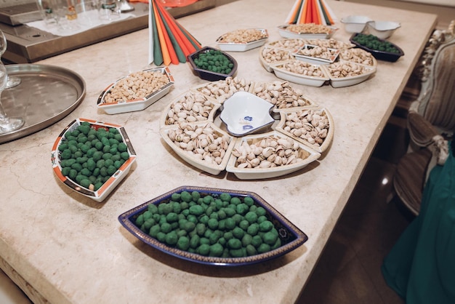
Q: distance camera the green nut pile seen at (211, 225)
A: 21.1 in
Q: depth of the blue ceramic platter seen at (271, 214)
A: 22.0 in
